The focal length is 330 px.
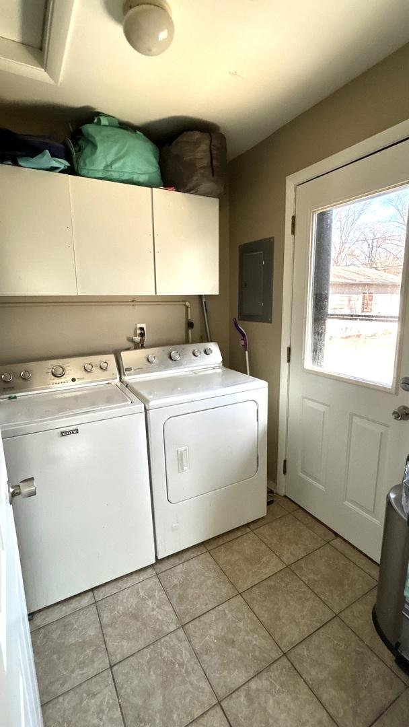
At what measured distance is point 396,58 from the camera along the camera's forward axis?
1348mm

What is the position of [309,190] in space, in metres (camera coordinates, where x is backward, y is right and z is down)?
(-1.78, 0.58, -0.95)

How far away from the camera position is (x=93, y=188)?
169 cm

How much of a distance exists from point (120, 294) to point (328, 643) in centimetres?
190

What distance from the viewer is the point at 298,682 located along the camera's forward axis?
3.98ft

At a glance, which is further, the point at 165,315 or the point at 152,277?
the point at 165,315

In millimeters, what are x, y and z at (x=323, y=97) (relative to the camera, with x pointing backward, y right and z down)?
(-1641, 598, -1340)

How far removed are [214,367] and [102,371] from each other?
0.76 metres

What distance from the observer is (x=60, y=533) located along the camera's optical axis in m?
1.47

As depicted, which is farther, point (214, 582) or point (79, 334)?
point (79, 334)

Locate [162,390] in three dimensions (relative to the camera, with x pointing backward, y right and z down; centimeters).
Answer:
(-176, -23, 14)

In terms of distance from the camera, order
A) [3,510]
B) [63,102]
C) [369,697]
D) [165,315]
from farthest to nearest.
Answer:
[165,315], [63,102], [369,697], [3,510]

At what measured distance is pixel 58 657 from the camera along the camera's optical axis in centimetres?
133

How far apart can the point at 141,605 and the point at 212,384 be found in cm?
113

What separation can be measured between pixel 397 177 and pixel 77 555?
2.22m

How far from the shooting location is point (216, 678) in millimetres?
1231

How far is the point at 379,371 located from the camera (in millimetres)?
1588

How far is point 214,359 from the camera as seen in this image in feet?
7.52

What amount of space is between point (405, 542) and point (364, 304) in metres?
1.05

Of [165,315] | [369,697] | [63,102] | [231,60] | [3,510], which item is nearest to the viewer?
[3,510]

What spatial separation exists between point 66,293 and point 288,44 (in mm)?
1463

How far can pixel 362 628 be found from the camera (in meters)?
1.40

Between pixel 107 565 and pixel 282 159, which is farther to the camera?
pixel 282 159
